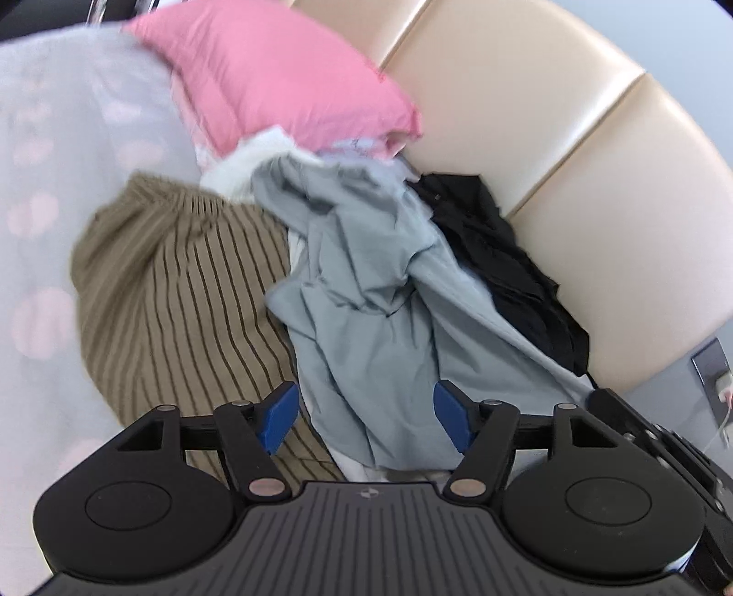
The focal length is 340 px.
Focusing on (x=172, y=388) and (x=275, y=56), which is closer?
(x=172, y=388)

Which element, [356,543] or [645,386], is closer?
[356,543]

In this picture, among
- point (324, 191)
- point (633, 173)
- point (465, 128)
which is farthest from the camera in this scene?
point (465, 128)

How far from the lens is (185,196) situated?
295 millimetres

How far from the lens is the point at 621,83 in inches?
15.39

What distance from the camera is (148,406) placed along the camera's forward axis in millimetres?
196

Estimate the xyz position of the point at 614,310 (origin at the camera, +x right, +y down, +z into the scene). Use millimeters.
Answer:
(486, 9, 549)

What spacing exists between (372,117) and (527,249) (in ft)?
1.318

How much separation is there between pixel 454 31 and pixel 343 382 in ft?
2.445

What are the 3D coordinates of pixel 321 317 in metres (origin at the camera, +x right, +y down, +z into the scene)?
(-0.033, 0.008, 0.244)

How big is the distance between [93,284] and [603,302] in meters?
0.776

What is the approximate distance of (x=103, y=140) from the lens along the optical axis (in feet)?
1.119

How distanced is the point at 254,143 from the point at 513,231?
480 mm

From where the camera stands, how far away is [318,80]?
0.501 m

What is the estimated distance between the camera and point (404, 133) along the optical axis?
0.688 m

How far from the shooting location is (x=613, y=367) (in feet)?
1.902

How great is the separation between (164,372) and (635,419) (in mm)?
293

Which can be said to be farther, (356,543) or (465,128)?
(465,128)

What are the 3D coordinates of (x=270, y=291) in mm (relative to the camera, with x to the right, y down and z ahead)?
(-75, -11, 257)

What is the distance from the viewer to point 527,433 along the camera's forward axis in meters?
0.086

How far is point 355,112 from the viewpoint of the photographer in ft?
1.819

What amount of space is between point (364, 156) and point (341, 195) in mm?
394

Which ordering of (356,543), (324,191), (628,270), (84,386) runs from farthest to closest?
(628,270) → (324,191) → (84,386) → (356,543)
